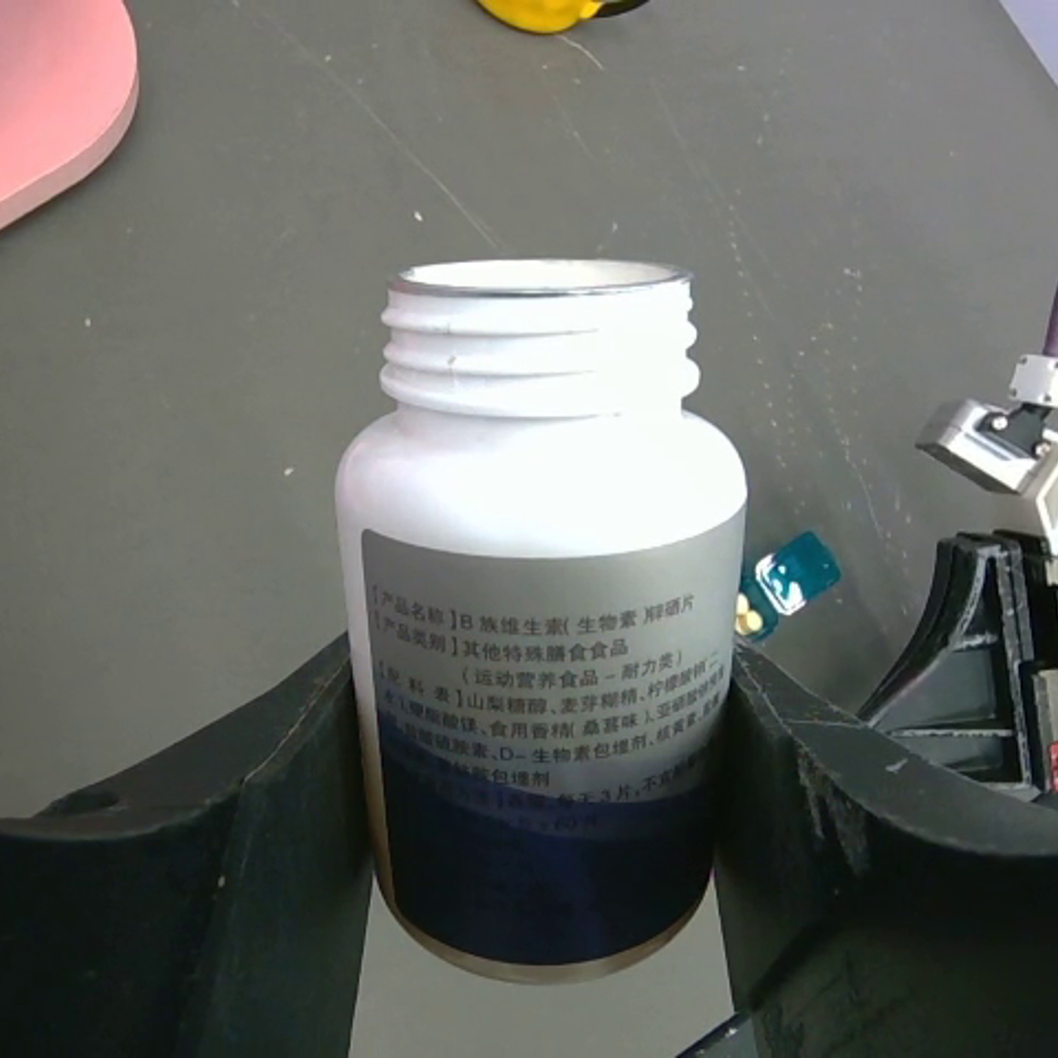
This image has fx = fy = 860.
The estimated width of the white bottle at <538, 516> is 1.8 inches.
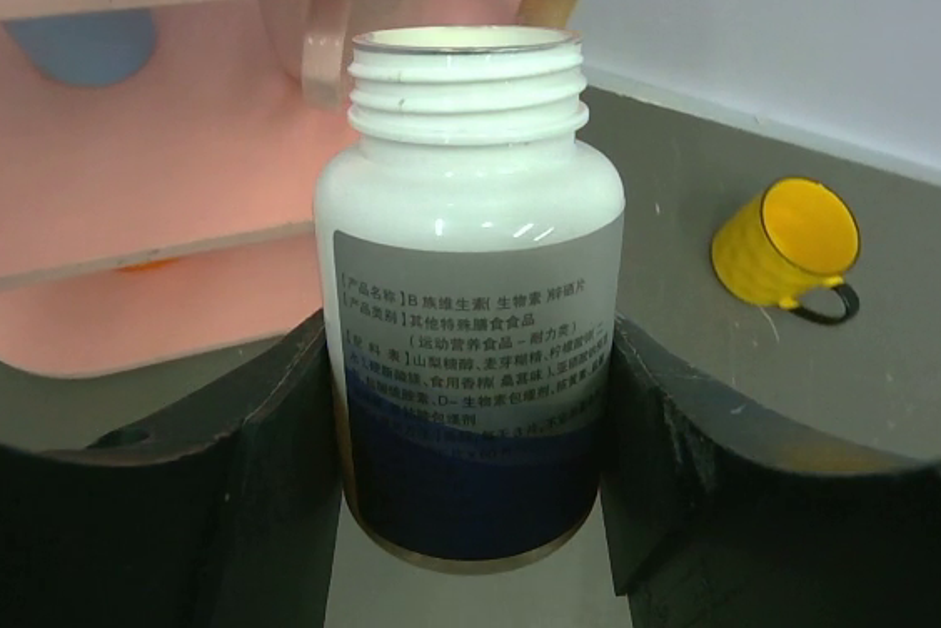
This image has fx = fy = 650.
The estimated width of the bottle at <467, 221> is 1.8 inches.
